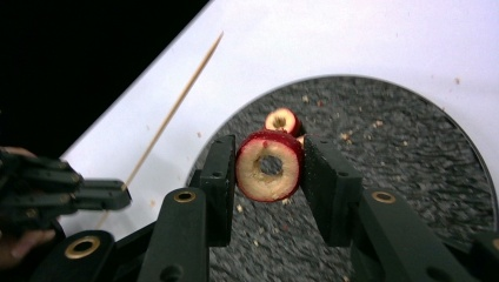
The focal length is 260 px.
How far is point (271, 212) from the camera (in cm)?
19.3
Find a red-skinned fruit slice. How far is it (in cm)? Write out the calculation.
Position in the image: (265, 187)
Edges: (264, 200), (273, 130)
Size in the image = √((273 - 264)² + (200 - 130)²) = 71 px
Real size ≈ 3.0 cm
Depth = focal length · real size / size in the image = 260 · 3.0 / 71 = 11.0 cm
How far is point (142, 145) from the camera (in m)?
0.348
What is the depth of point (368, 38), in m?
0.257
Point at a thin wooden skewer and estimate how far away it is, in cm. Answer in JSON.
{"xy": [194, 76], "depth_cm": 38.5}
